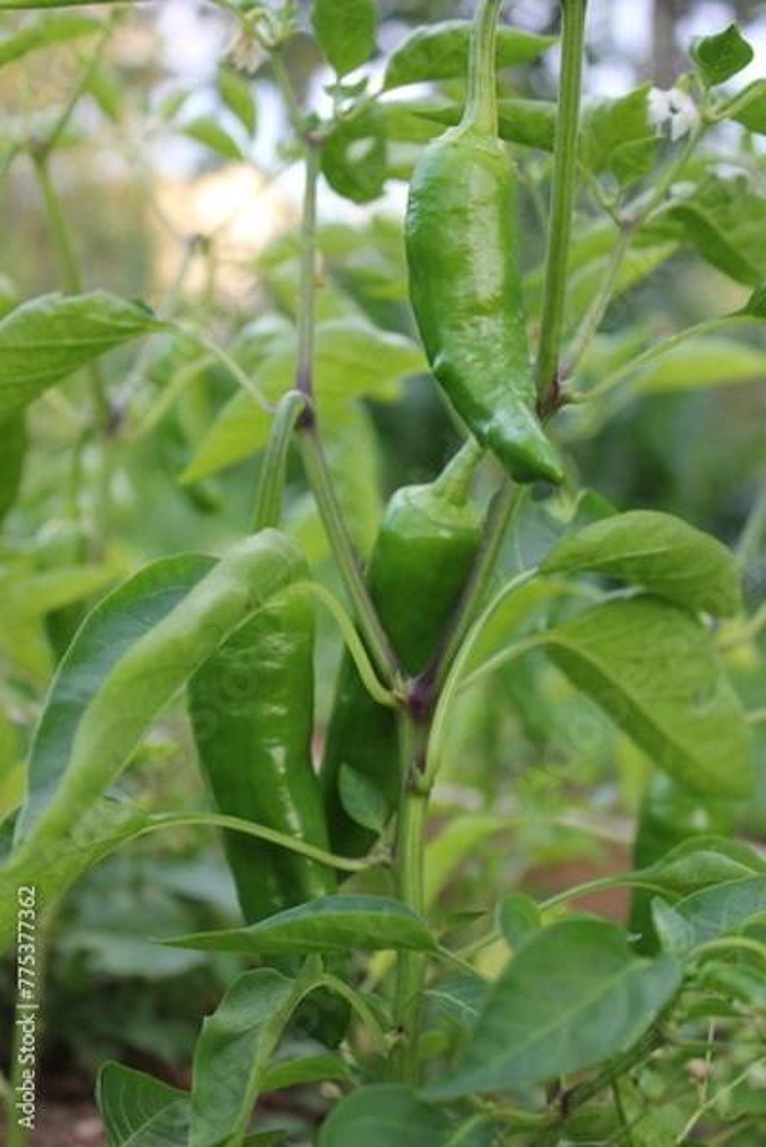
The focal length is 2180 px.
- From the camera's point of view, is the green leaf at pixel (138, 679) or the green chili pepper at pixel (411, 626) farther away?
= green chili pepper
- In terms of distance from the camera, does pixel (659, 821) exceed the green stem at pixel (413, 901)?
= Yep
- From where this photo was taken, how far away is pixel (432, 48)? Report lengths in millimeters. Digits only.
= 633
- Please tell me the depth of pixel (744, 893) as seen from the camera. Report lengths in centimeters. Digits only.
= 54.7
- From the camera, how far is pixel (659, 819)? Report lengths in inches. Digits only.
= 29.2
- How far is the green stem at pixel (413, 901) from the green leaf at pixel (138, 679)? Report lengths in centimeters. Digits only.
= 14.1
